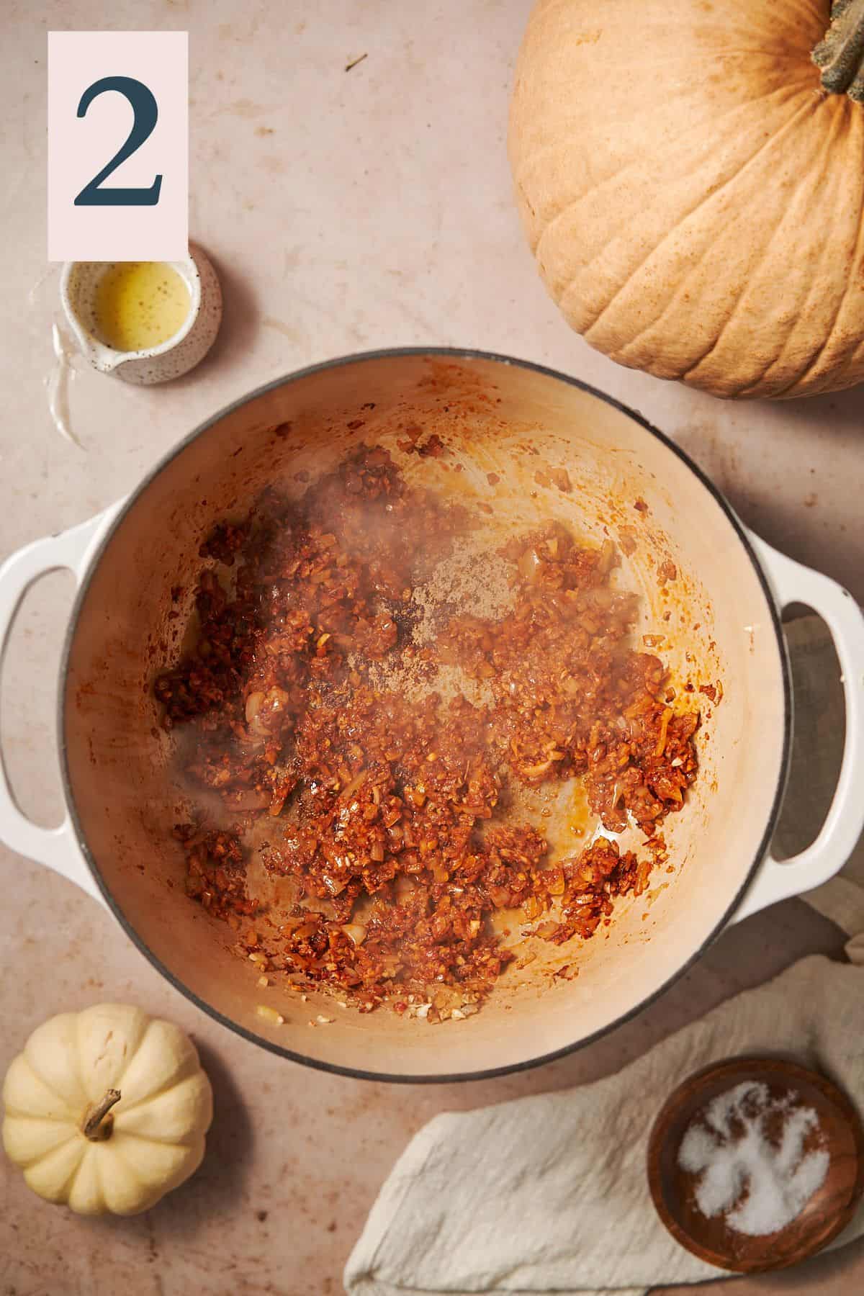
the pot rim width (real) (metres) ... 0.247
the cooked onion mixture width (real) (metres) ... 0.208
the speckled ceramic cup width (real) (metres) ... 0.057
